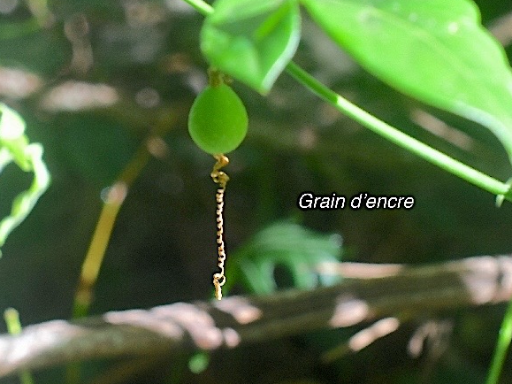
- What depth would a depth sensor at the camera report for the green fruit?
- approximately 24.5 cm
- Identify the one closer to the camera: the point at (422, 35) or the point at (146, 323).
- the point at (422, 35)
- What's the spatial distance between the point at (436, 12) and the green fruit at pixel (217, 119)?
- approximately 6.2 cm
- Need depth of the point at (436, 12) from the camera.
- approximately 19.7 cm
